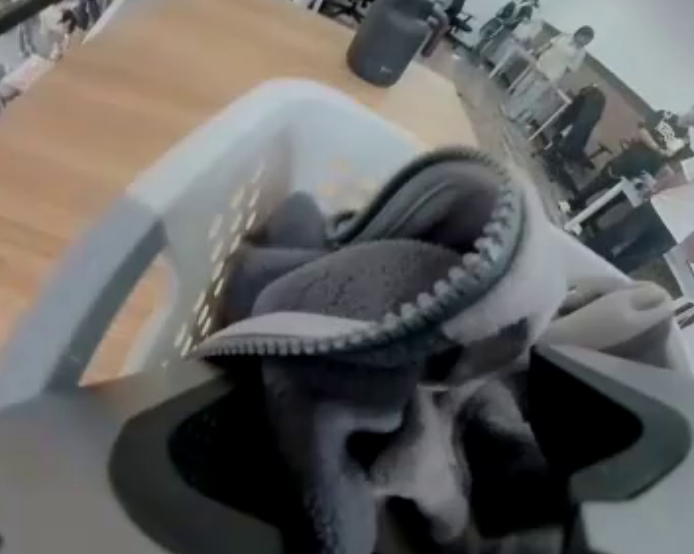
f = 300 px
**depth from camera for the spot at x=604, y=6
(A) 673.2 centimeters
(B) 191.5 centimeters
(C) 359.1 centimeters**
B

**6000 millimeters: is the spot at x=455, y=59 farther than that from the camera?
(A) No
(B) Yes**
A

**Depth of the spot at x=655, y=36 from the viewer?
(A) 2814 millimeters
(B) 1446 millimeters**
B

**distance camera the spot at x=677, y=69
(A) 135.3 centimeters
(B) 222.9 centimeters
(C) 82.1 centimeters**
A

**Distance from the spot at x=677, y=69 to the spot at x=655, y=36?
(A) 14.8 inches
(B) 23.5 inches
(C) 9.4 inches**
B

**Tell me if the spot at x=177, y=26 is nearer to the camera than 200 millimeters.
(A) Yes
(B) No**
B

